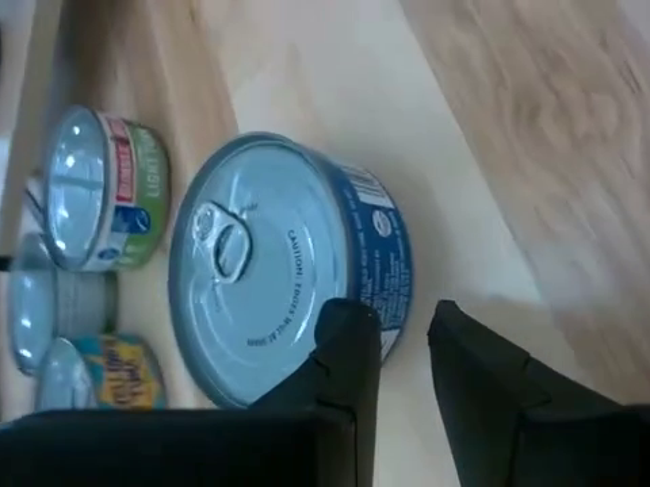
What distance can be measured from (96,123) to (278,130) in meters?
0.103

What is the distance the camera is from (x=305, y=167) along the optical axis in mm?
120

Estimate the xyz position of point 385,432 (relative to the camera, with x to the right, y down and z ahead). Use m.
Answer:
(0.019, 0.059, 0.136)

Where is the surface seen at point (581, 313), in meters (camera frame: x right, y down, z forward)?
(0.061, 0.017, 0.099)

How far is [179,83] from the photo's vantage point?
0.235 m

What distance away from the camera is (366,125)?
14.8cm

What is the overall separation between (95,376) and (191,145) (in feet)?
0.392

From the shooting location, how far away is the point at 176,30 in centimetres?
23.9

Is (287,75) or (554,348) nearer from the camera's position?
(554,348)

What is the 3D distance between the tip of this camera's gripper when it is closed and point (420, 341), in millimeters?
25

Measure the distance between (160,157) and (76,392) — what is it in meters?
0.124

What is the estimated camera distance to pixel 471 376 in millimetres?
71

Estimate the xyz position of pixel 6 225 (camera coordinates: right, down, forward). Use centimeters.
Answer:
(-20.0, -1.1, 29.2)

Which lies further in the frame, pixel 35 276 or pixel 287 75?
pixel 35 276

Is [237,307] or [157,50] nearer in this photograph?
[237,307]

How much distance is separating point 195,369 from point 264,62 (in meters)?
0.125

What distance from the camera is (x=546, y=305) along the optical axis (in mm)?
105

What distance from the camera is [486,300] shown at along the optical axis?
4.56 inches

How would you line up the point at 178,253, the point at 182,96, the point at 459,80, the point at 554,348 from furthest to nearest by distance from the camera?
the point at 182,96 > the point at 178,253 > the point at 459,80 > the point at 554,348

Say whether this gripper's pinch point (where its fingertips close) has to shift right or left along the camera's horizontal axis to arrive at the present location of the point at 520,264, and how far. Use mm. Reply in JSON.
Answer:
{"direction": "right", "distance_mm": 32}

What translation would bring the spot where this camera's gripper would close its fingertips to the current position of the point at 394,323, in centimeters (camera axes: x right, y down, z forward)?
(0.1, 0.3, 1.5)

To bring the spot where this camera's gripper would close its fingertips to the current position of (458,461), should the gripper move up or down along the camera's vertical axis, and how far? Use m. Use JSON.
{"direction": "down", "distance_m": 0.022}

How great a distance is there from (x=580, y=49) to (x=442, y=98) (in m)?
0.038

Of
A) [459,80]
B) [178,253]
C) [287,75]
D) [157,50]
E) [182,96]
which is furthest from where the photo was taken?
[157,50]

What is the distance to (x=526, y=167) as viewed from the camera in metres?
0.110

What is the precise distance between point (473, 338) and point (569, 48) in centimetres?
7.9

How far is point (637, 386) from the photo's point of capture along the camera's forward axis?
0.091 meters
